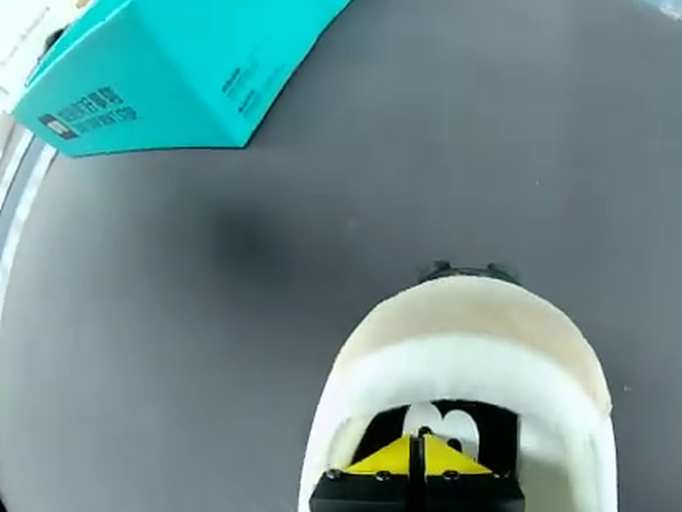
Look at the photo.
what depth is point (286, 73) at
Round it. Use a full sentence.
In camera coordinates, point (286, 73) has a depth of 24 cm.
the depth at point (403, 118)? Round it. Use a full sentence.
The distance from the camera to point (403, 118) comes out to 20 cm.
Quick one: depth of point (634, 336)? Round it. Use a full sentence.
Relative to the camera, point (634, 336) sits at a depth of 12 cm.
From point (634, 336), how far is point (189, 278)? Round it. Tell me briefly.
Straight-line distance, point (634, 336) to point (189, 278): 26 cm.
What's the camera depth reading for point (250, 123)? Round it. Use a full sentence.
Along the camera's viewing axis, point (250, 123) is 23 cm out.
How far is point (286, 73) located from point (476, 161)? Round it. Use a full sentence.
As the crow flies, point (286, 73) to point (476, 161) is 16 cm.
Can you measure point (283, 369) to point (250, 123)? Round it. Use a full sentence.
The distance from point (283, 369) to point (250, 123) is 16 cm.
